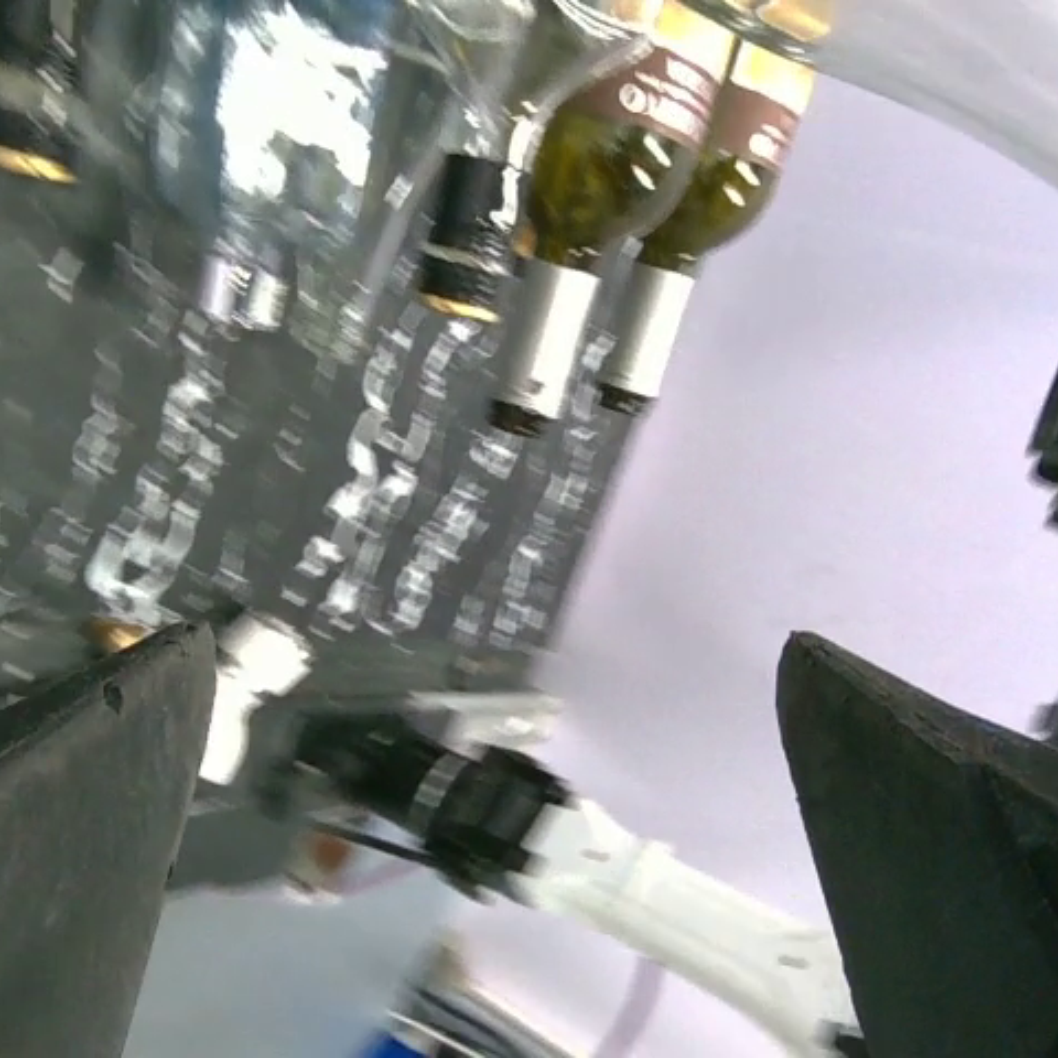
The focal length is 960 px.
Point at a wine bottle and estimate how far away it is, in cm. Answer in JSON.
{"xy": [765, 93], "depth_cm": 40.2}
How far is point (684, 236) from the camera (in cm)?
43.2
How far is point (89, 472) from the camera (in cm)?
38.6
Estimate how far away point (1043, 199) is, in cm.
79.9
